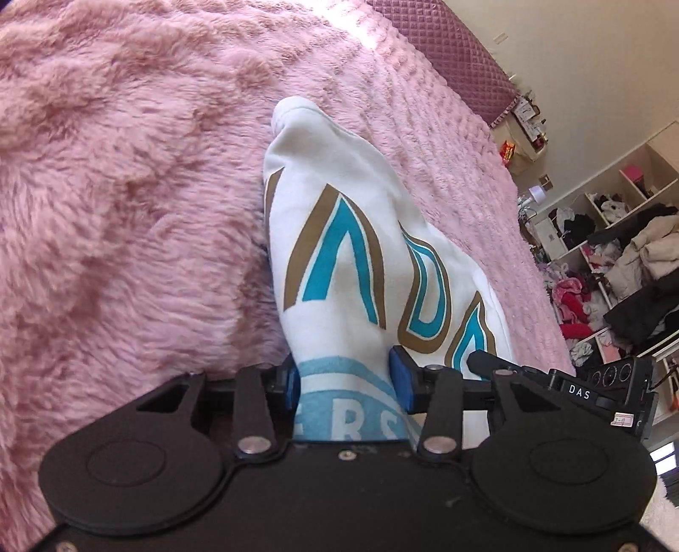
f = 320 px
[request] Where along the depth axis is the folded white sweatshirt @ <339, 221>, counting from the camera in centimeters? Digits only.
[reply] 15.4
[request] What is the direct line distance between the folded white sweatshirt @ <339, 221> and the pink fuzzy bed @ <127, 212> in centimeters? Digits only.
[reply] 9.8
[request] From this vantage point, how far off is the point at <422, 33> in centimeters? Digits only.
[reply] 133.6
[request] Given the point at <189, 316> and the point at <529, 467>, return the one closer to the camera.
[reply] point at <529, 467>
